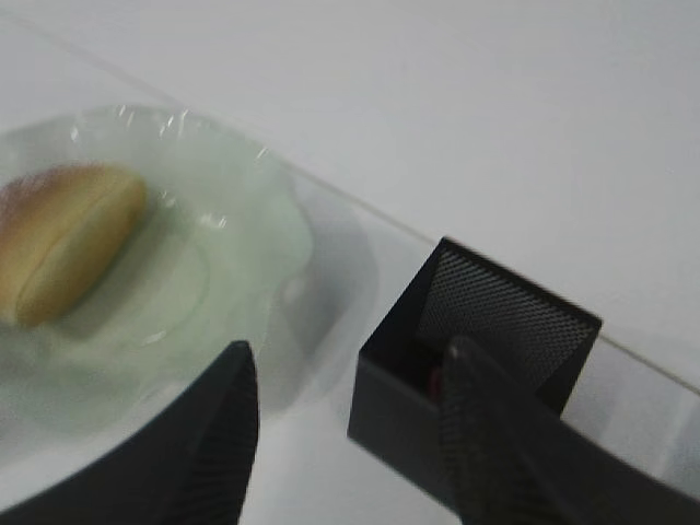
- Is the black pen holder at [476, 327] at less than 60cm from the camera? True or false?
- True
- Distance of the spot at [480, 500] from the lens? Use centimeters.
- 9.6cm
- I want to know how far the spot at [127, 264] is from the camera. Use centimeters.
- 33.9cm
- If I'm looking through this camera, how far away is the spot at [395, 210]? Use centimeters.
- 37.9cm
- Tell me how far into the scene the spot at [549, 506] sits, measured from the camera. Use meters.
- 0.067m
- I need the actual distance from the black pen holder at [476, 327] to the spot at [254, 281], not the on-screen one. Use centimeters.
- 13.2cm
